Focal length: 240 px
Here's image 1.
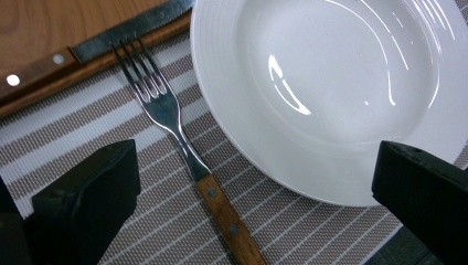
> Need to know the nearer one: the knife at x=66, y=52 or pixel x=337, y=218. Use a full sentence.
In the comparison between the knife at x=66, y=52 and pixel x=337, y=218, the closer to the camera is the knife at x=66, y=52.
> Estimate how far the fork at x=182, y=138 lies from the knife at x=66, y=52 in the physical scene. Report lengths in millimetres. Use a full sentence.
The distance separating the knife at x=66, y=52 and the fork at x=182, y=138 is roughly 92 mm.
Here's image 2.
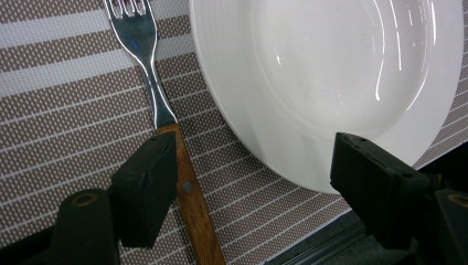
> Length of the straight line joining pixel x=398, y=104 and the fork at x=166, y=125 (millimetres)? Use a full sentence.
The direct distance between pixel x=398, y=104 and the fork at x=166, y=125 works out to 173 mm.
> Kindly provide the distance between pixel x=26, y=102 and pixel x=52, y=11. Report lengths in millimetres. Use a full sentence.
The distance from pixel x=26, y=102 to pixel x=52, y=11 is 48 mm.
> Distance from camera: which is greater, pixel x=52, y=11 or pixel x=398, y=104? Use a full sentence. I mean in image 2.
Of pixel x=52, y=11 and pixel x=398, y=104, the one with the larger depth is pixel x=398, y=104.
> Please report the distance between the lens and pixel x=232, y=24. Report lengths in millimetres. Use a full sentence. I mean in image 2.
In camera coordinates, pixel x=232, y=24 has a depth of 128 mm.
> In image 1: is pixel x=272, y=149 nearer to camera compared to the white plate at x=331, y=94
Yes
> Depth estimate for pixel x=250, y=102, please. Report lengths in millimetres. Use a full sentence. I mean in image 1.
The z-distance from the camera to pixel x=250, y=102 is 153 mm.
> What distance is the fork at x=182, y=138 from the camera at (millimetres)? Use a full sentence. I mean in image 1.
Looking through the camera, the fork at x=182, y=138 is about 164 mm away.
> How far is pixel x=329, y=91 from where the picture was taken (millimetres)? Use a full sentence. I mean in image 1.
Judging by eye, pixel x=329, y=91 is 187 mm from the camera.
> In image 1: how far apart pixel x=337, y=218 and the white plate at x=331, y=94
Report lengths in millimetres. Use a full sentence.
The vector from pixel x=337, y=218 to the white plate at x=331, y=94 has a length of 94 mm.
